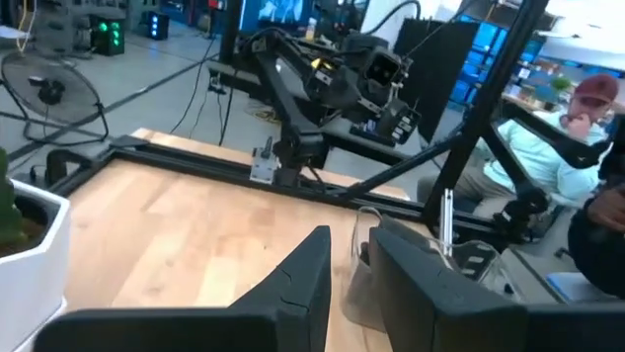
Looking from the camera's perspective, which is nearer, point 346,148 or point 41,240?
point 41,240

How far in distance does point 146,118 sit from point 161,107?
1.135 feet

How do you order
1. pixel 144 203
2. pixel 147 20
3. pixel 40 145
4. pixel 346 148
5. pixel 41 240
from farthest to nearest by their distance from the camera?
pixel 147 20 → pixel 40 145 → pixel 346 148 → pixel 144 203 → pixel 41 240

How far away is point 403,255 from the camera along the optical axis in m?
0.080

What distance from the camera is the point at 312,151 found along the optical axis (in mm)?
697

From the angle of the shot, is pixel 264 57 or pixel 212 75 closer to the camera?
pixel 264 57

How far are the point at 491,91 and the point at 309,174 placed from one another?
45.1cm

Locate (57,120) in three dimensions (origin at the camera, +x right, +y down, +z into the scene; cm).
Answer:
(-178.6, -39.1, 224.2)

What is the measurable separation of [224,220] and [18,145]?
7.774 feet

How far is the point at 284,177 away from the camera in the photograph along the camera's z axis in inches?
28.91

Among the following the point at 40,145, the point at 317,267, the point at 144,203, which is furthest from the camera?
the point at 40,145

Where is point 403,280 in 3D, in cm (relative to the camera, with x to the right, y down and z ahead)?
(2.1, 2.4, 7.3)

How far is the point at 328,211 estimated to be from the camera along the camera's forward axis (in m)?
0.729

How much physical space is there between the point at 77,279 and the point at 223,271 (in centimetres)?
18.4

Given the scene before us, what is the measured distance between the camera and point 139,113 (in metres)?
2.965

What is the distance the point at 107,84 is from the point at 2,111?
1.069m

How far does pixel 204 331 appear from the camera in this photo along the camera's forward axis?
0.035 m

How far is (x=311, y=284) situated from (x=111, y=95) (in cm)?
369.4

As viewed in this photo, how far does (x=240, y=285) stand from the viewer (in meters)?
0.470

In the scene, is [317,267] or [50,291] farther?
[50,291]

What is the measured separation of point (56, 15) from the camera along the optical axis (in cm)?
355.8

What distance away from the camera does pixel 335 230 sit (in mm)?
663

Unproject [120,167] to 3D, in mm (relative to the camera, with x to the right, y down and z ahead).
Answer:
(-393, -17, 657)
